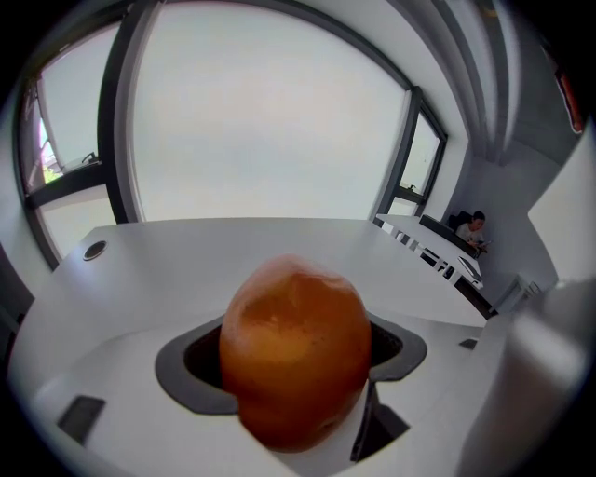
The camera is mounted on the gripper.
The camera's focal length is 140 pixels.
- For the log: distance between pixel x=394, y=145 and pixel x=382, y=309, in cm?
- 122.4 cm
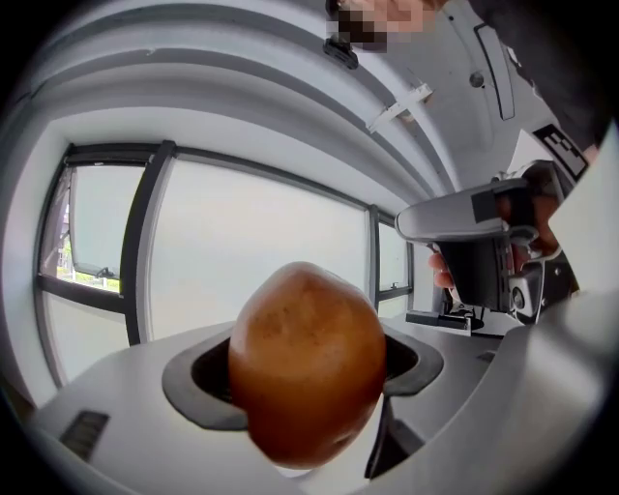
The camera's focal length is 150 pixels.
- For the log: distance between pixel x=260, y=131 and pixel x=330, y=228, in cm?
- 78.6 cm
